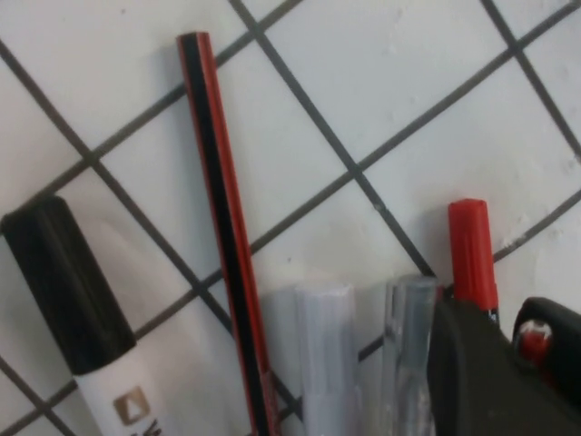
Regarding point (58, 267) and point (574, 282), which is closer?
point (58, 267)

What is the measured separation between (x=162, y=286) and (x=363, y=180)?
5.5cm

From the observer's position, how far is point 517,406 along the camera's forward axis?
7.6 centimetres

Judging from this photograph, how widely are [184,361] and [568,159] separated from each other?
0.352 ft

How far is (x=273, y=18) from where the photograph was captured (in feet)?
0.414

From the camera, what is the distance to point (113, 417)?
0.124 metres

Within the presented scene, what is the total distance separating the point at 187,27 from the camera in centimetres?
12.5

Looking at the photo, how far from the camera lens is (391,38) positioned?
129 millimetres

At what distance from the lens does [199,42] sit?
120mm

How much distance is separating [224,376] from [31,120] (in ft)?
0.250

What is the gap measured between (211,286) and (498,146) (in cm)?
7.8

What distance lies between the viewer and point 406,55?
130 millimetres

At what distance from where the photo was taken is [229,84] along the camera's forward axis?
12.8 cm

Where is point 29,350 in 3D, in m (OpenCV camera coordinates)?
(-0.061, 0.030, 0.133)

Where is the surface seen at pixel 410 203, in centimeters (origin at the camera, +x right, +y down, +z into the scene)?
(3.1, -0.5, 13.5)

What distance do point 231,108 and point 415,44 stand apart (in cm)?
4.5

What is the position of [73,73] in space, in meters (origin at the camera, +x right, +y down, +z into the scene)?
(-0.048, -0.034, 0.125)

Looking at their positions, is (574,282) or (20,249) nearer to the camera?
(20,249)

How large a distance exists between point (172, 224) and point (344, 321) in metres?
0.047

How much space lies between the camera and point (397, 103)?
13.1 cm
